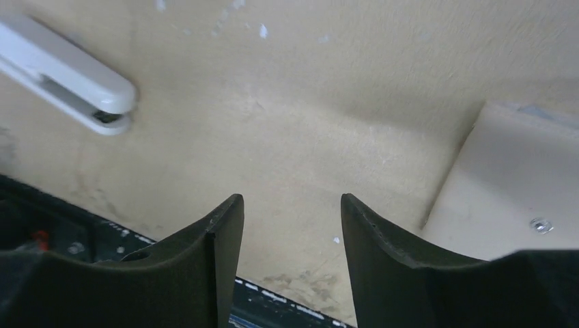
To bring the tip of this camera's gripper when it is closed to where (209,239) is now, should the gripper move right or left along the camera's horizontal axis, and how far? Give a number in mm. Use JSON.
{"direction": "left", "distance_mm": 24}

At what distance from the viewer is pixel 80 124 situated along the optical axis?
0.26 metres

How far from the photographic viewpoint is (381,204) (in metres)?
0.22

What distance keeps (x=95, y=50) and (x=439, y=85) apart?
0.778ft

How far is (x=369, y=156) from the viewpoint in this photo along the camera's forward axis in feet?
0.66

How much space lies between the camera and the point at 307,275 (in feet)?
0.89

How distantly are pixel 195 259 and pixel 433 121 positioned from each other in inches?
6.24

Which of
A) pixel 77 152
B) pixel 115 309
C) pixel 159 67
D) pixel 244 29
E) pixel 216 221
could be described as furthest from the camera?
pixel 77 152

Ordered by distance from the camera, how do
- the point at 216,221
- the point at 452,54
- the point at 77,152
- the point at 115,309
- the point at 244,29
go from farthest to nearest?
the point at 77,152 > the point at 244,29 > the point at 452,54 > the point at 216,221 > the point at 115,309

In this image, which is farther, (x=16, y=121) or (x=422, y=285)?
(x=16, y=121)

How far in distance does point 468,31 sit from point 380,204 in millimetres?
120

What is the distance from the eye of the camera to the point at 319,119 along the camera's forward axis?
0.645ft

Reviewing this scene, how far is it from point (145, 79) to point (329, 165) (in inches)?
5.86

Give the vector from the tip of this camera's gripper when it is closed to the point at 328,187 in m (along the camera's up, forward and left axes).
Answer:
(0.001, 0.071, -0.026)

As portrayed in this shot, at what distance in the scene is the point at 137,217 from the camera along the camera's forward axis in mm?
296

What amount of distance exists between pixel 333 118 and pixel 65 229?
1.049 feet

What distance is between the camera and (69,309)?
0.04 metres

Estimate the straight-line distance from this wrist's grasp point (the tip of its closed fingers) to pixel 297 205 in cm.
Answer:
8.8

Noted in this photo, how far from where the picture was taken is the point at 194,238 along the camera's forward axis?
0.09 meters

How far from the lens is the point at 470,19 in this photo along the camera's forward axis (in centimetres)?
15.0

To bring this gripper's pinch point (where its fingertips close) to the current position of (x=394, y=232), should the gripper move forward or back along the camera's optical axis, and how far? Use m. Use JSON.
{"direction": "back", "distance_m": 0.056}

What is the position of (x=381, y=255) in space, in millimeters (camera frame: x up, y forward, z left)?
(-23, 80, -23)

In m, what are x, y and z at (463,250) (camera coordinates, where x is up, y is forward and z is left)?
(-0.060, 0.216, -0.123)

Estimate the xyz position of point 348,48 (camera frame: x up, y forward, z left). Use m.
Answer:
(0.070, 0.171, -0.031)

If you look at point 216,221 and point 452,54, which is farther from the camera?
point 452,54

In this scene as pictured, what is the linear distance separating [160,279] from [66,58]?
217 millimetres
